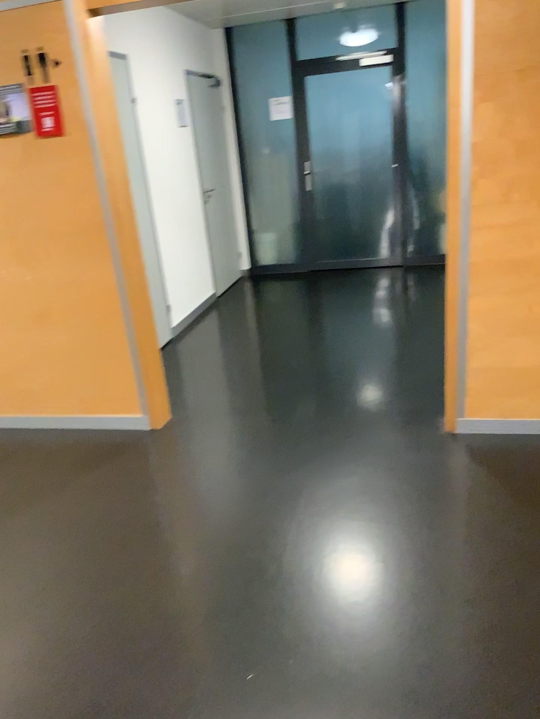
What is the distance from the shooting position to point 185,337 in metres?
4.59

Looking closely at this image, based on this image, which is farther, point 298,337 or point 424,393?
point 298,337

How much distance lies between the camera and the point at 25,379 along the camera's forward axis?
3369 millimetres

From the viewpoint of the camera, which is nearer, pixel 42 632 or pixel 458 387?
pixel 42 632

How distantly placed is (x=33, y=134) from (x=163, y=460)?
65.6 inches

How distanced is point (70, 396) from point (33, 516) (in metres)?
0.94

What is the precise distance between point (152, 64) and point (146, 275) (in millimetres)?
2160

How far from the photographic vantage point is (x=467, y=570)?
1967 millimetres

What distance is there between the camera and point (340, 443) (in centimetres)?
286

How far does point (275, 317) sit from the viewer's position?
4949 millimetres

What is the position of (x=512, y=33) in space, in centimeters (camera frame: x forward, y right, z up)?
(228, 93, 121)

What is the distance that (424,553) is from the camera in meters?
2.07

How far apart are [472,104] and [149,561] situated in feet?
7.06

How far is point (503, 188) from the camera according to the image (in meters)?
2.46

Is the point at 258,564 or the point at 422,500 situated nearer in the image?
the point at 258,564

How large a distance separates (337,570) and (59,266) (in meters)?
2.03

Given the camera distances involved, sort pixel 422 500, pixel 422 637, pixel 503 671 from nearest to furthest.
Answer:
pixel 503 671 < pixel 422 637 < pixel 422 500

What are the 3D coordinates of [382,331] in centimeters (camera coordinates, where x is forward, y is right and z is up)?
(430, 82, 15)

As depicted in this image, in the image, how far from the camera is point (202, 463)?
2.82 metres

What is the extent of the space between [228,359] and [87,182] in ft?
5.32

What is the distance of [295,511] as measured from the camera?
2377mm

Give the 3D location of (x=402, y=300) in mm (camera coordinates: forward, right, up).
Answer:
(4992, 1112, 427)

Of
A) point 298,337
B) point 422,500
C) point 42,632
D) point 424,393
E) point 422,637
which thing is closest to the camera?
point 422,637
